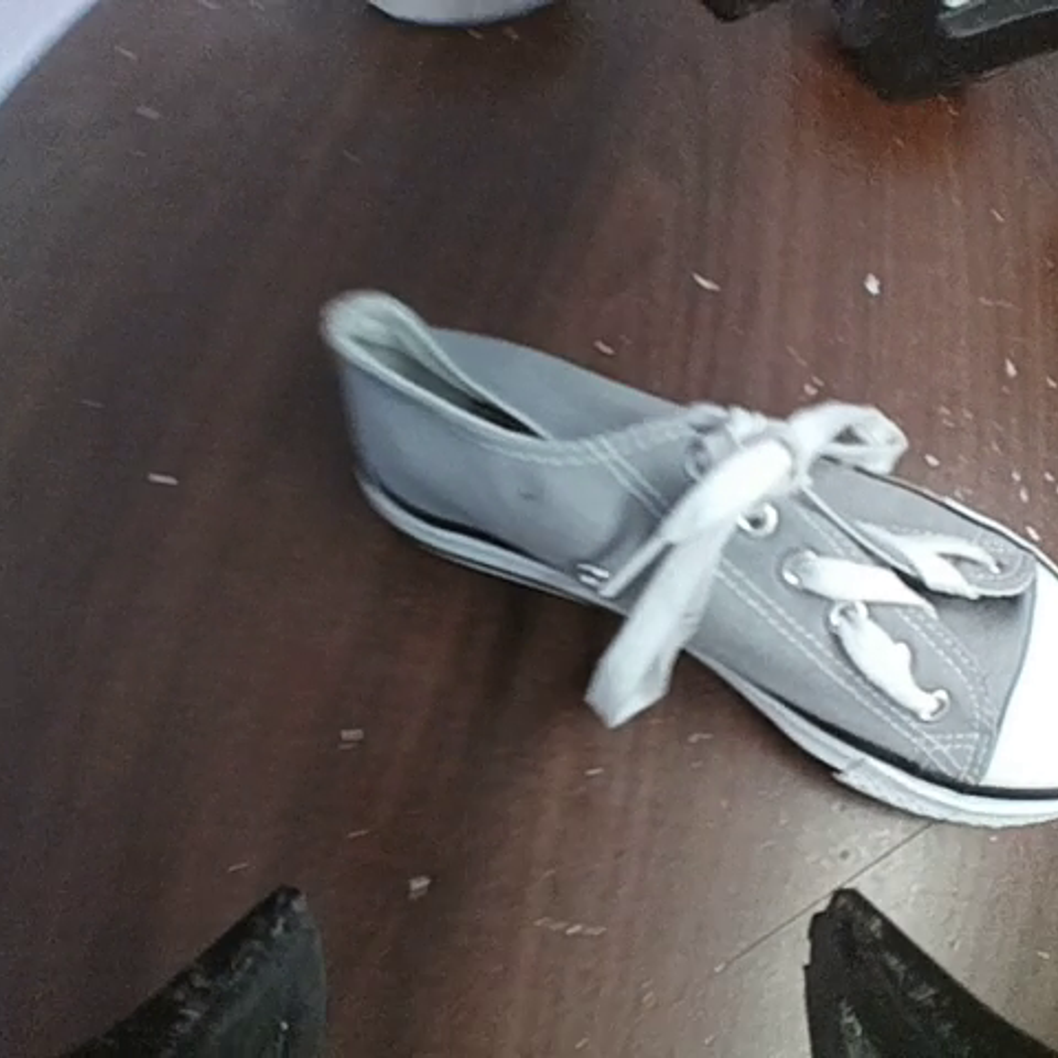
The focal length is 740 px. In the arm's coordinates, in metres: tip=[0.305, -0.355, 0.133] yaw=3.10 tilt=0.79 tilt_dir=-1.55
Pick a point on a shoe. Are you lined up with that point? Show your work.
Shoe: at (907, 638)
Spot straight below the gripper: (585, 880)
Error right in the picture ≈ 0.078 m
Error up in the picture ≈ 0.056 m
Picture right, in the arm's axes = (cos(yaw), sin(yaw)) = (cos(3.10), sin(3.10)) = (-0.999, 0.042)
Picture up, in the arm's axes = (-sin(yaw), cos(yaw)) = (-0.042, -0.999)
Move = error right · picture right + error up · picture up = 0.078 · (-0.999, 0.042) + 0.056 · (-0.042, -0.999) = (-0.080, -0.053) m
Goal = tip + move = (0.305, -0.355) + (-0.080, -0.053) = (0.225, -0.408) m
Length of the move = √((-0.080)² + (-0.053)²) = 0.096 m
Lined up (within 0.02 m)? 0.096 ≥ 0.02, so no
